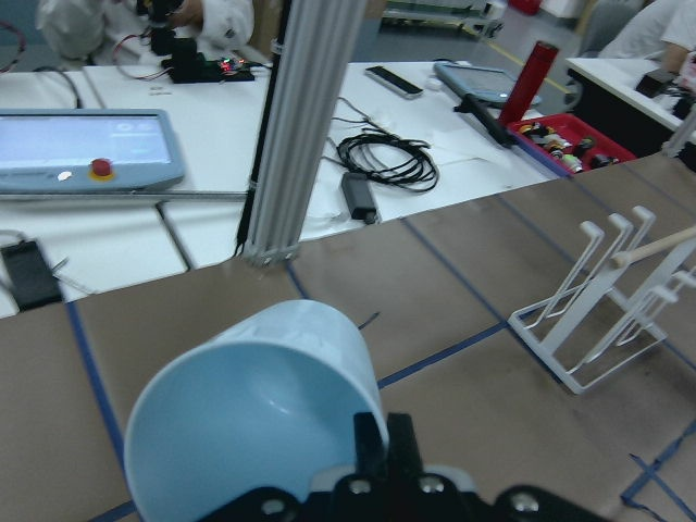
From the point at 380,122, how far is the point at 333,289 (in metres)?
0.667

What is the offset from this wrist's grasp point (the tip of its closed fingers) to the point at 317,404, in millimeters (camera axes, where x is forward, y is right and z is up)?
(51, -27, -2)

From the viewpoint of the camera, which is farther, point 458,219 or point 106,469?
point 458,219

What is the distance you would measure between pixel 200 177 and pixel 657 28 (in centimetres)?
240.2

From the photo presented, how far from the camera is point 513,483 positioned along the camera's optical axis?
0.522 m

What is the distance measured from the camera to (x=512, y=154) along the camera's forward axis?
1273mm

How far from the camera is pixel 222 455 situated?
18.1 cm

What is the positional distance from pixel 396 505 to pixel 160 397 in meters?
0.081

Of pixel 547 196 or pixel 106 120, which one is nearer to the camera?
pixel 106 120

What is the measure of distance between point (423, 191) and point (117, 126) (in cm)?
58.2

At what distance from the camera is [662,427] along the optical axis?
2.081 feet

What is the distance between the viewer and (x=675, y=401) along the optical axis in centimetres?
67.3

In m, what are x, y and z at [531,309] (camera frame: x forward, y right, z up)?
(0.720, 0.258, -0.066)

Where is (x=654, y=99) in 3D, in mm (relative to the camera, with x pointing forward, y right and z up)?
(1919, 1158, 625)

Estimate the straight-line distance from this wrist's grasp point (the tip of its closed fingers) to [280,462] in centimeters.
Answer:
5.2

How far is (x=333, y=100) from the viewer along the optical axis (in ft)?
1.724

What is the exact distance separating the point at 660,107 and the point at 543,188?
122.3 cm

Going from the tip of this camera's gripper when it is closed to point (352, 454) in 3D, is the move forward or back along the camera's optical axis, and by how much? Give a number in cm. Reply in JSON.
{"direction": "forward", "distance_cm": 3.0}

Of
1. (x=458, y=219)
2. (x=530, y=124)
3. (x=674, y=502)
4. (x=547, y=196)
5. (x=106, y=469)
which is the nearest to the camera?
(x=106, y=469)

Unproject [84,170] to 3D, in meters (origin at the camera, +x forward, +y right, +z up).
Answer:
(0.762, -0.403, 0.140)

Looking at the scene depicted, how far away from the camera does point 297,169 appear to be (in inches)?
22.07

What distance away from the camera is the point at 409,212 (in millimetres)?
974

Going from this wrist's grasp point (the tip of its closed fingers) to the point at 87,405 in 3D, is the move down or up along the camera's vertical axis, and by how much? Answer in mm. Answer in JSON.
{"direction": "down", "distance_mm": 74}

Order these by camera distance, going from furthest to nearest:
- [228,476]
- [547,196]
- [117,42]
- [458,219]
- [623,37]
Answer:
[623,37]
[117,42]
[547,196]
[458,219]
[228,476]

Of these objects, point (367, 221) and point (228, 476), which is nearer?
point (228, 476)

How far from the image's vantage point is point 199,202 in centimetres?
82.4

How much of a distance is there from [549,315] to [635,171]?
0.695 metres
